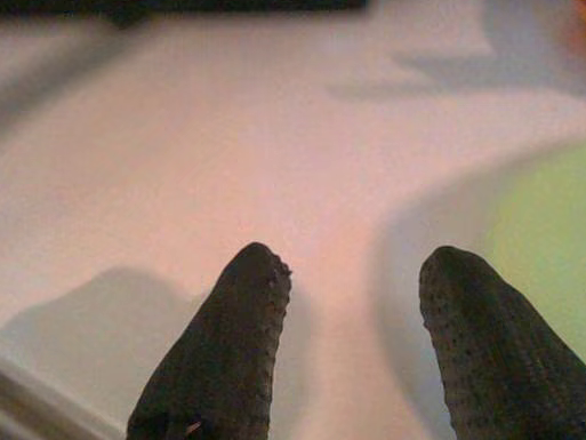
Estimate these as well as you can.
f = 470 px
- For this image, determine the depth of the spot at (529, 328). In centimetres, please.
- About 6.7 cm.
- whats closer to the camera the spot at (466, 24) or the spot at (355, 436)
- The spot at (355, 436).
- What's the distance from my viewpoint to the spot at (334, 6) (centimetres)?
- About 30.8 cm.
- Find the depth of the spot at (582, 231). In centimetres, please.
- About 16.6 cm.
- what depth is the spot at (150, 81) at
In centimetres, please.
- About 27.8 cm.
